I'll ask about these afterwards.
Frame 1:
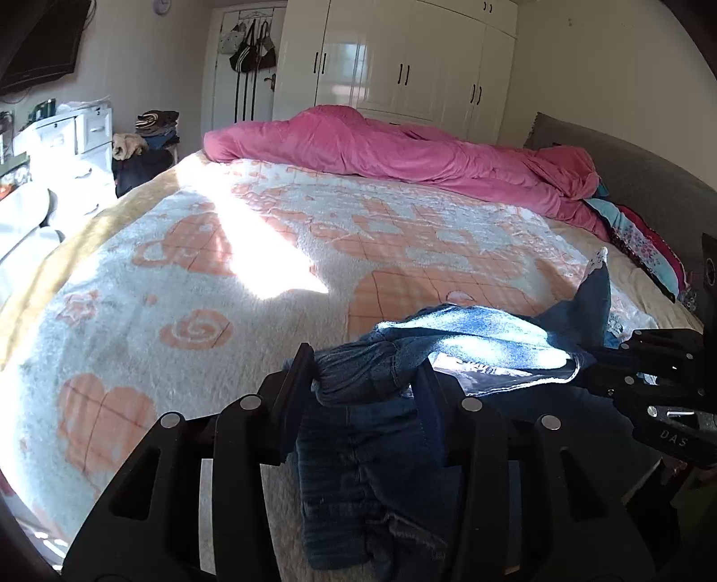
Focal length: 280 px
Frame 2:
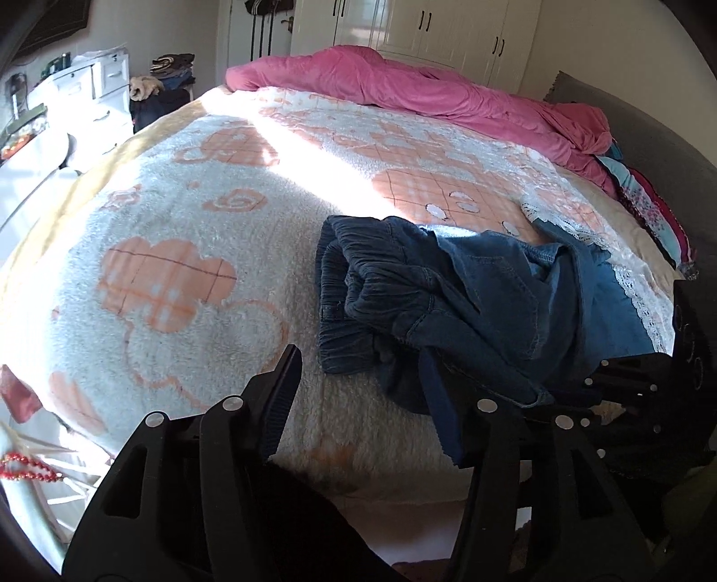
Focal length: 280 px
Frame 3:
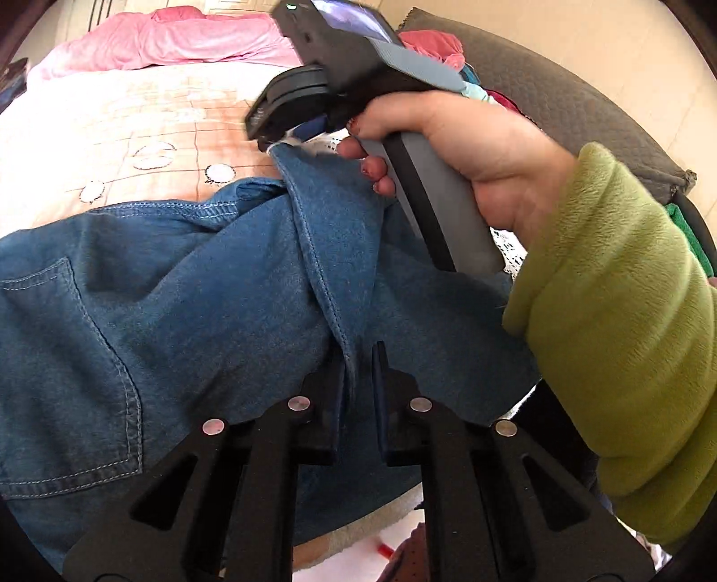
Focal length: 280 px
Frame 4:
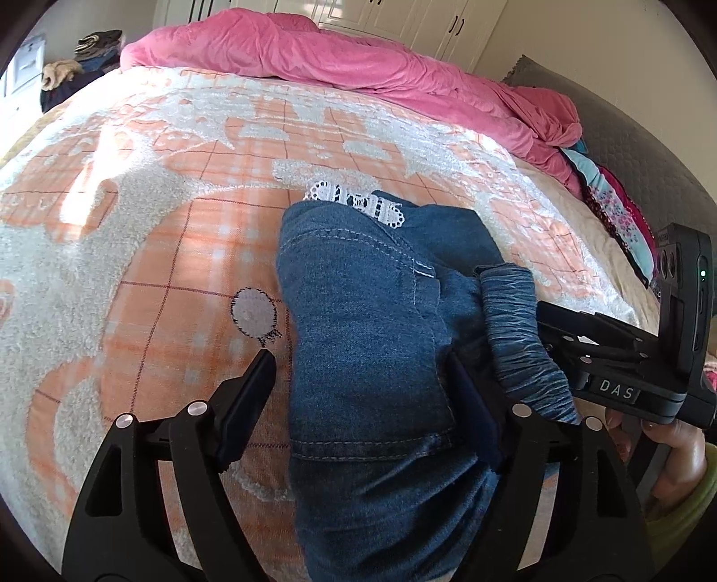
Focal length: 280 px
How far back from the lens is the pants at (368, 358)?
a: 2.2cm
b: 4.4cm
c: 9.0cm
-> c
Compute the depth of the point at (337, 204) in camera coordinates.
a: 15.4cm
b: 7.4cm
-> a
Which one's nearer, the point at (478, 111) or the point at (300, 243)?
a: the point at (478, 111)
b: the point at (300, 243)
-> b
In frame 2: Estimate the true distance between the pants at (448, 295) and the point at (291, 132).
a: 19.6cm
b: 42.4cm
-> b
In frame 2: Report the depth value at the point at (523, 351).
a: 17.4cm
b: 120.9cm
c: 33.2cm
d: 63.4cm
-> a
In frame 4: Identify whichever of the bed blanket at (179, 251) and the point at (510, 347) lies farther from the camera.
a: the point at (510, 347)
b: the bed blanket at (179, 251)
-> b
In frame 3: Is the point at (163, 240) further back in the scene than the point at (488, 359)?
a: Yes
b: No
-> b
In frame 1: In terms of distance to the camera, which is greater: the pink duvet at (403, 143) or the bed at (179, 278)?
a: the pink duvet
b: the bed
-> a
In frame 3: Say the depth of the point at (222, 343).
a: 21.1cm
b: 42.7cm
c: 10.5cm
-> c
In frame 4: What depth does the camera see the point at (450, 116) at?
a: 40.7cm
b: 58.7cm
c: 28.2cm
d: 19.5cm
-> b
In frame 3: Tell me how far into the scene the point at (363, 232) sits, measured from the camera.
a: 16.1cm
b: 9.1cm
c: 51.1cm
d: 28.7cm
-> a
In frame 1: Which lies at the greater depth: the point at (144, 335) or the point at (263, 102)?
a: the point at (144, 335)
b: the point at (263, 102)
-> b
